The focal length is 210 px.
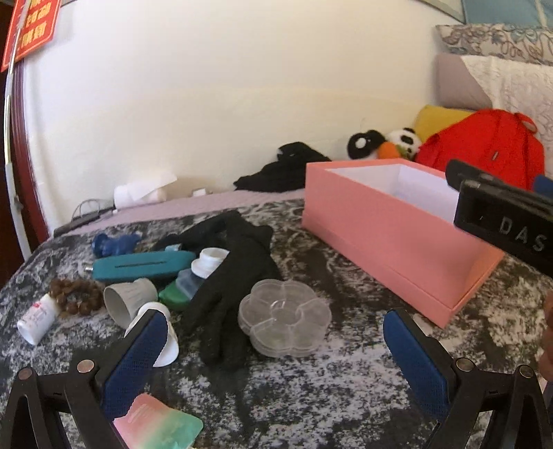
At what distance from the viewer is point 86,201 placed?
2.311 feet

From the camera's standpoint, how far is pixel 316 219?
43.4 centimetres

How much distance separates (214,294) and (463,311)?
0.347 meters

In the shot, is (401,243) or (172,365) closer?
(172,365)

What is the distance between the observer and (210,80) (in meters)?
0.631

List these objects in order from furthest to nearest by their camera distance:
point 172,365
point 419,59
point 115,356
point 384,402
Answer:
1. point 419,59
2. point 172,365
3. point 384,402
4. point 115,356

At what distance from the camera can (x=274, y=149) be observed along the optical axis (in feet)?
2.541

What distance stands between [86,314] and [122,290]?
0.103 metres

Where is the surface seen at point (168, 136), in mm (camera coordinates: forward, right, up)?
(684, -337, 311)

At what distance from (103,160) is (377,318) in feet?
2.975

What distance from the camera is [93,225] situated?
1.831 feet

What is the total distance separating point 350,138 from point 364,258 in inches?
21.30

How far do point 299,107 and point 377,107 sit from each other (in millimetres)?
325

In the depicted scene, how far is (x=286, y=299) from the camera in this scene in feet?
0.880

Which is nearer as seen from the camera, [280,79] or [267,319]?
[267,319]

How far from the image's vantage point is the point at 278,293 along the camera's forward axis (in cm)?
27.2

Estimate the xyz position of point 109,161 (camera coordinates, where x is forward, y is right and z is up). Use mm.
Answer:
(669, -570, 245)

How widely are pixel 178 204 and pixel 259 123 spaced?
37.0cm

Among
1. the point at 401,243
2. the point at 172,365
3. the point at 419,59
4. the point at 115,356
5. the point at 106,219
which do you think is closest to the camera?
the point at 115,356

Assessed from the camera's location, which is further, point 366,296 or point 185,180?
point 185,180

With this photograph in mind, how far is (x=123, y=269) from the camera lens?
0.938ft

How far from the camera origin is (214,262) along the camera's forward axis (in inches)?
11.51

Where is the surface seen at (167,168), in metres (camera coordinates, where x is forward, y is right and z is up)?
(0.728, -0.350, 0.212)
